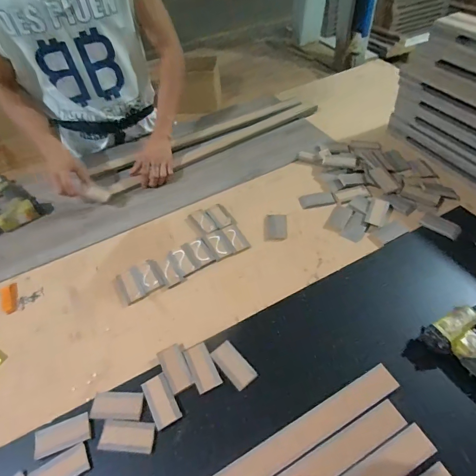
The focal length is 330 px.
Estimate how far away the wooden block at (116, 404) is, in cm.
52.4
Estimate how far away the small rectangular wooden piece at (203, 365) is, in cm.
55.8
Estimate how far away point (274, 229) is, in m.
0.74
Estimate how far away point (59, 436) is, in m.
0.50
